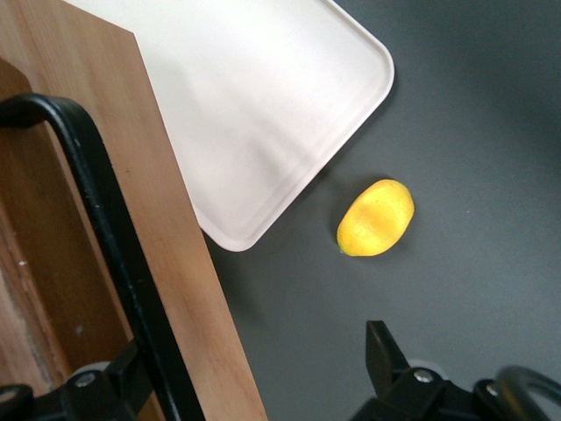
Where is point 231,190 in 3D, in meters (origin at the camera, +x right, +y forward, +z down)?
(-0.060, 0.386, -0.023)

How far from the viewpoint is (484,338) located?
1.126ft

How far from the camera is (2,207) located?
116mm

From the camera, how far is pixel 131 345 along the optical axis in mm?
120

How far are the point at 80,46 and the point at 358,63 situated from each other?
0.781 feet

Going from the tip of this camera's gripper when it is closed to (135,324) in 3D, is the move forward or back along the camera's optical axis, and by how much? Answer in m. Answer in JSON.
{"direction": "back", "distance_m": 0.040}

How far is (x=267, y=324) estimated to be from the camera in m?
0.413

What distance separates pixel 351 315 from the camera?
380 mm

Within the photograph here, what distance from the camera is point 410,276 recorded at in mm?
352

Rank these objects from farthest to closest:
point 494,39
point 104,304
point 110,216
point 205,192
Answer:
point 205,192
point 494,39
point 104,304
point 110,216

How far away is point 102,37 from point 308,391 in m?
0.416

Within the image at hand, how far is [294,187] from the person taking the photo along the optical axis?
36.5 centimetres

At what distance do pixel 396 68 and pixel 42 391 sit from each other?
1.107ft

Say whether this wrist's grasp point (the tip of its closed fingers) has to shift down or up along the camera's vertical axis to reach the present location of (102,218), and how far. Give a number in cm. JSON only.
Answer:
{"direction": "up", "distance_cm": 5.1}

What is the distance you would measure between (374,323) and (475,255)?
0.248m

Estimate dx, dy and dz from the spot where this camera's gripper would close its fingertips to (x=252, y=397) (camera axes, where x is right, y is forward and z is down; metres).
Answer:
(-0.011, 0.057, 0.065)

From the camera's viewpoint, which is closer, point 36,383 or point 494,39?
point 36,383

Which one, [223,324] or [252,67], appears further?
[252,67]

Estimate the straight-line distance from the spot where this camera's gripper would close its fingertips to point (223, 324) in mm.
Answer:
61

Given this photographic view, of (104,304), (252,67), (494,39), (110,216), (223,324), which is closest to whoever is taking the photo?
(110,216)

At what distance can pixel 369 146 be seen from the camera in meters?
0.336

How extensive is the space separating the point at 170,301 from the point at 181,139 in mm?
263

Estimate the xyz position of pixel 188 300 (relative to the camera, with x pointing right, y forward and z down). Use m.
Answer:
(-0.052, 0.184, 0.049)

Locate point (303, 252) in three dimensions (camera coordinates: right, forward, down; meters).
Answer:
(0.021, 0.380, 0.046)

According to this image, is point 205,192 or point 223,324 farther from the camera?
point 205,192

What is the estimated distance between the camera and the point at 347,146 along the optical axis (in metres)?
0.342

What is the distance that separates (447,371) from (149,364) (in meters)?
0.351
